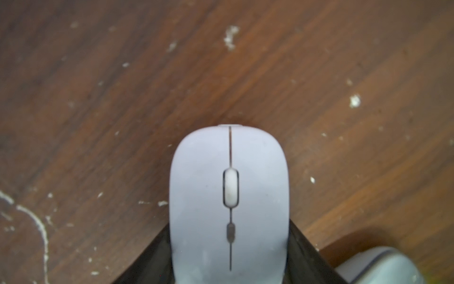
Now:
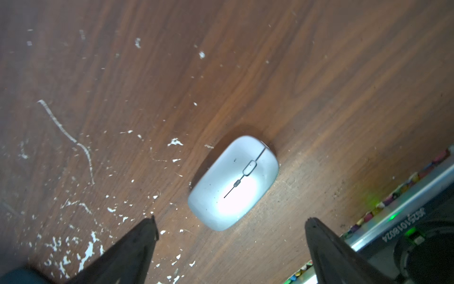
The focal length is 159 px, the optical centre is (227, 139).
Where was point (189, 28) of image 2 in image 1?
[360, 42]
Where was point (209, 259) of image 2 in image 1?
out of view
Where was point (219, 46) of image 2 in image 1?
[397, 95]
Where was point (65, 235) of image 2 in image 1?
out of view
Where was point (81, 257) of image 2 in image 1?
out of view
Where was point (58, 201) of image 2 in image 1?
out of view
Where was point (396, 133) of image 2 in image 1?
out of view
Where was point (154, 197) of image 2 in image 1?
out of view
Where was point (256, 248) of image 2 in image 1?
out of view
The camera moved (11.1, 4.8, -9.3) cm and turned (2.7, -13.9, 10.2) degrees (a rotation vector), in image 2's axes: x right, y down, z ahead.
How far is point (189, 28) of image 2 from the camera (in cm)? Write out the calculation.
Same point in image 1: (360, 42)
Lens distortion: small, but non-square pixels can throw off triangulation
Depth by eye ≈ 15.6 cm
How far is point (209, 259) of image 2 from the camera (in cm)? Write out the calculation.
Same point in image 1: out of view, so can't triangulate
Depth by eye ≈ 20.0 cm
